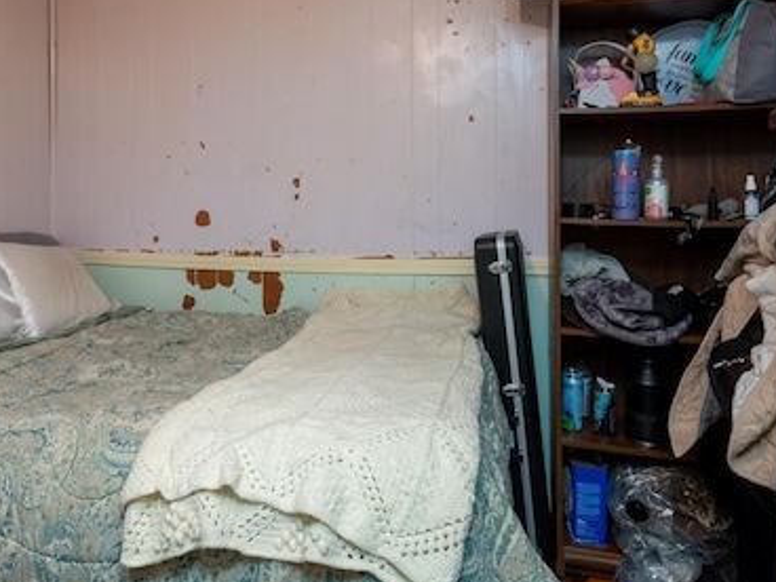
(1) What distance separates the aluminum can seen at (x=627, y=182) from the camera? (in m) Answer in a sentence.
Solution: Measured from the camera, the aluminum can seen at (x=627, y=182) is 2.023 m away.
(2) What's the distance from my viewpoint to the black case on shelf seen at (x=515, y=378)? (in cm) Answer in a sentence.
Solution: From where the picture was taken, the black case on shelf seen at (x=515, y=378) is about 202.8 cm away.
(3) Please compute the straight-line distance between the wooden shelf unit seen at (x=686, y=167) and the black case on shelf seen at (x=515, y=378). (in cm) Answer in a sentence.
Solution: A straight line from the wooden shelf unit seen at (x=686, y=167) to the black case on shelf seen at (x=515, y=378) would be 83.4 cm long.
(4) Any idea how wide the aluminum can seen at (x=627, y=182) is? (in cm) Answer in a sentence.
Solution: Side to side, the width of the aluminum can seen at (x=627, y=182) is about 7.3 cm.
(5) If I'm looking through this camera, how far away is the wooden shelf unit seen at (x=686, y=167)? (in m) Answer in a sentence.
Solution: In camera coordinates, the wooden shelf unit seen at (x=686, y=167) has a depth of 2.145 m.
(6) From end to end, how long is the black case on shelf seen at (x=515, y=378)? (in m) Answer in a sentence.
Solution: The estimate for the length of the black case on shelf seen at (x=515, y=378) is 0.970 m.
